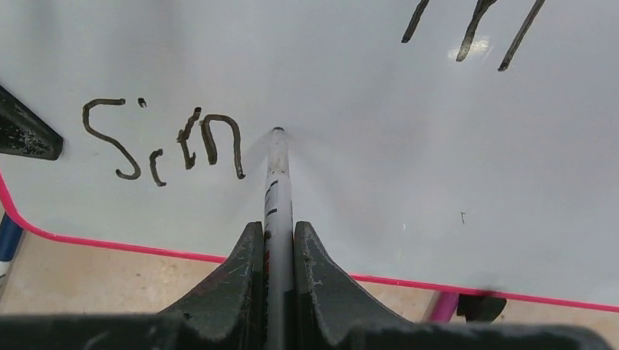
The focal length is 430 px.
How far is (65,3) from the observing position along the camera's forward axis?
0.140 meters

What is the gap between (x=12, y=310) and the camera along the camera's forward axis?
253 mm

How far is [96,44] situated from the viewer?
15.2cm

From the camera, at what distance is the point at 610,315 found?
0.319m

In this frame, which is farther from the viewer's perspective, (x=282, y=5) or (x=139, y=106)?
(x=139, y=106)

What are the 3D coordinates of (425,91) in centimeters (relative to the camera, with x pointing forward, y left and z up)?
(16.7, -4.4, 3.2)

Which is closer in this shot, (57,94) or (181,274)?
(57,94)

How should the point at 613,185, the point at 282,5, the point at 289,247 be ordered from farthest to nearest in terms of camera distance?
1. the point at 613,185
2. the point at 282,5
3. the point at 289,247

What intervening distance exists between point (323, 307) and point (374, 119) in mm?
113

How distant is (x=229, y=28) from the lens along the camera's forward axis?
0.147 metres

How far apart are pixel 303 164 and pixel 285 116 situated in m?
0.028

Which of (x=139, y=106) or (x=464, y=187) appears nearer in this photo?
(x=139, y=106)

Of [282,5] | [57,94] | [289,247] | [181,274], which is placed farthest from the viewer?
[181,274]

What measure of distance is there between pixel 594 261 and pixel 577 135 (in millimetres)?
106

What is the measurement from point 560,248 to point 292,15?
0.197m

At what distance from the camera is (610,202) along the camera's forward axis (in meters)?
0.213

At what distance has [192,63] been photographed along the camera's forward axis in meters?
0.157

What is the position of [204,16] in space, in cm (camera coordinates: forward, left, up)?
(14.4, 3.6, 5.4)

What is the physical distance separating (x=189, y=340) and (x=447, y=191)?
0.189 meters

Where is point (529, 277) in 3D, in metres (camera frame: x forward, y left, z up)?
(0.262, -0.132, -0.061)

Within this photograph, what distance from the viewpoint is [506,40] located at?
15.1 cm

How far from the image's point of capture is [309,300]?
79 mm

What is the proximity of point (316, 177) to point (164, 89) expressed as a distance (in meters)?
0.077
